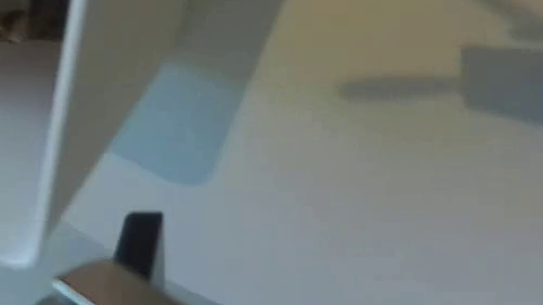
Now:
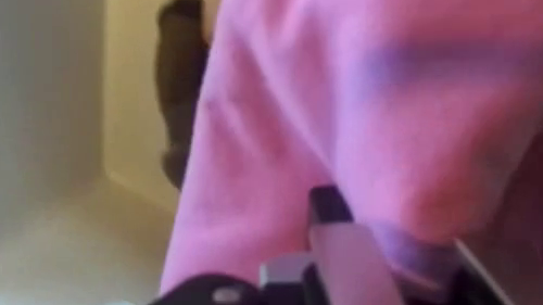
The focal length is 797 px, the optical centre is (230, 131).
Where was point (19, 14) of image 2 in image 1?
out of view
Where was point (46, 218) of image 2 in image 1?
out of view
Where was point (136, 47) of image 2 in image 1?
out of view
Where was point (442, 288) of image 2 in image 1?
out of view
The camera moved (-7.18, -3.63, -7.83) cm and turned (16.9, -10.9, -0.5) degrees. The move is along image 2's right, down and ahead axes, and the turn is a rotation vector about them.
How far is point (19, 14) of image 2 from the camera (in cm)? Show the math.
Match in image 1: out of view, so can't triangulate
Estimated depth ≈ 48.6 cm
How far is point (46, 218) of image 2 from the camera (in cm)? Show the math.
Match in image 1: out of view, so can't triangulate
Estimated depth ≈ 59.6 cm
